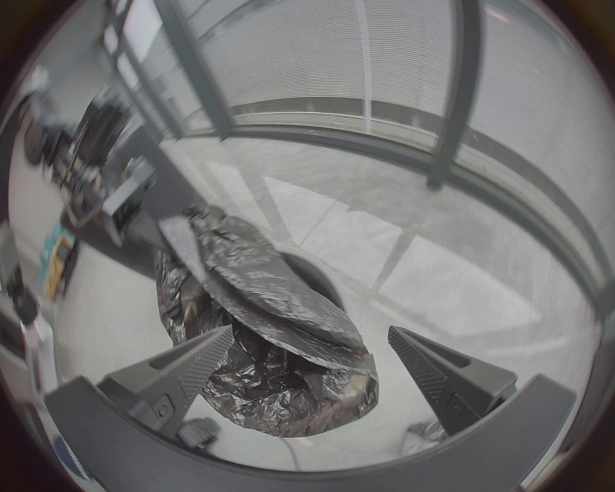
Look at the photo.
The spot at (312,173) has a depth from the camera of 67.2 cm.
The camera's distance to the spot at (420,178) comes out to 55.8 cm.
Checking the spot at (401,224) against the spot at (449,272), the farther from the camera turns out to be the spot at (401,224).
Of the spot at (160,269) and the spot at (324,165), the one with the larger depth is the spot at (324,165).
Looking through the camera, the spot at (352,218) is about 52.0 cm away.
